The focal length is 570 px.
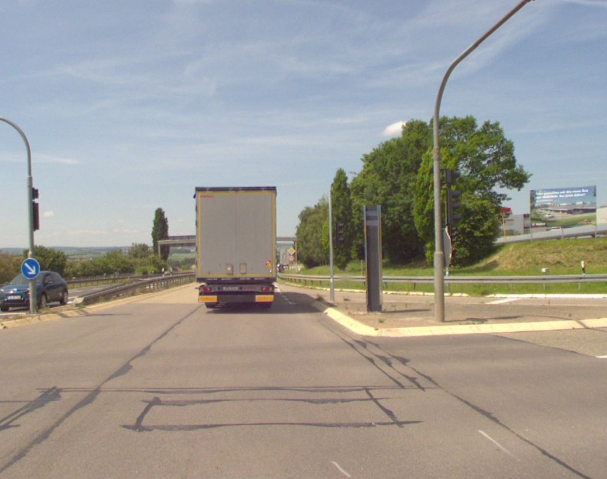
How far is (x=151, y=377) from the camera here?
7.56 meters

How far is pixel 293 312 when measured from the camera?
1843 cm

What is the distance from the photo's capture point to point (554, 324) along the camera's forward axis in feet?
45.0

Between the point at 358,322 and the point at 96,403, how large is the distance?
8.26 meters

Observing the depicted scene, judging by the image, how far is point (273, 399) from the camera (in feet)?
20.9

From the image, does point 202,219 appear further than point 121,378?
Yes

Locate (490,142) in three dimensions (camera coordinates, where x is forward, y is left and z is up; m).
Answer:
(49.70, -14.87, 7.78)

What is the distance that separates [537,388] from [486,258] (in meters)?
34.3

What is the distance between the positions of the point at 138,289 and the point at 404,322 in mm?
19543

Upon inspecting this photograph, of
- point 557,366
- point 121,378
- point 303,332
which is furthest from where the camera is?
point 303,332

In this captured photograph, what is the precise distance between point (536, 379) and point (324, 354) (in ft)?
10.6

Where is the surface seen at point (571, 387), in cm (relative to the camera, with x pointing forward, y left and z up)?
(736, -319, -181)

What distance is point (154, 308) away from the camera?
19.5 m

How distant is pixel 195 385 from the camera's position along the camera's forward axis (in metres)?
7.15

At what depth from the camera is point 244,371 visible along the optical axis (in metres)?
7.97

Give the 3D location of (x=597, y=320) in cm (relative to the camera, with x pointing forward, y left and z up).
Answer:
(1412, -666, -190)

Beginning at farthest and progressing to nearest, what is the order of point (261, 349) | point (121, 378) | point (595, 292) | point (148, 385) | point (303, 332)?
point (595, 292), point (303, 332), point (261, 349), point (121, 378), point (148, 385)

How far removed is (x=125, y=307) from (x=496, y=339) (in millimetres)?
13430

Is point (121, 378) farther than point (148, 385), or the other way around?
point (121, 378)

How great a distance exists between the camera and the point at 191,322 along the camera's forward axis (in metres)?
14.9

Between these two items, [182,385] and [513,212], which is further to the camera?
[513,212]

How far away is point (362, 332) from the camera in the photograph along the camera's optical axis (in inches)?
494

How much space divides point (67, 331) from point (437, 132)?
9.88m
